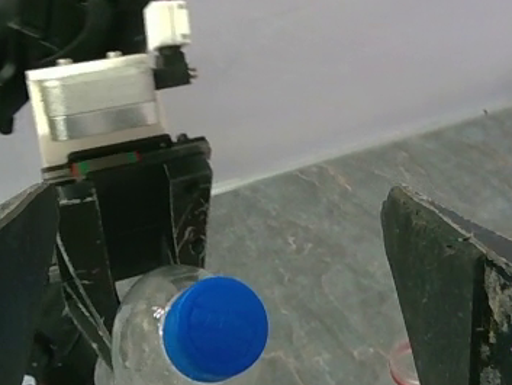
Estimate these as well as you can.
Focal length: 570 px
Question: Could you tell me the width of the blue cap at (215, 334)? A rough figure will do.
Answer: 0.03 m

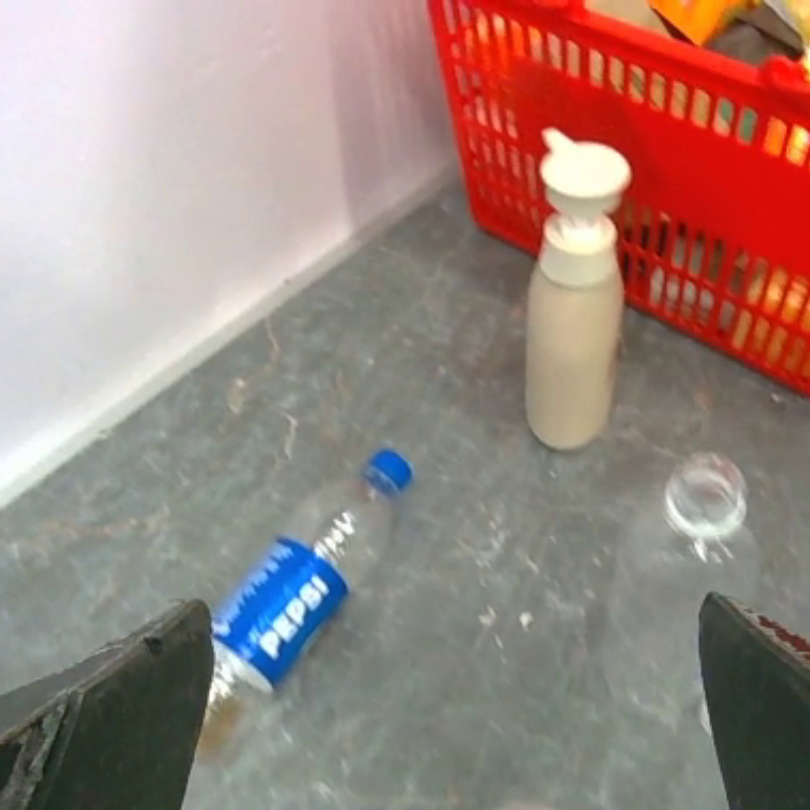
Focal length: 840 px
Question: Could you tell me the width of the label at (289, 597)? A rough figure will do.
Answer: 0.05 m

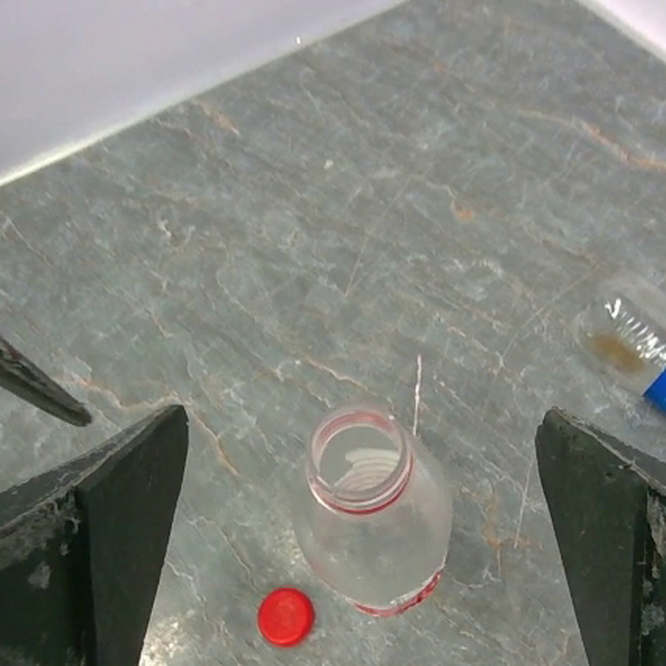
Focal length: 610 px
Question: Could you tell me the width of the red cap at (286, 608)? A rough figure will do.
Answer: 0.03 m

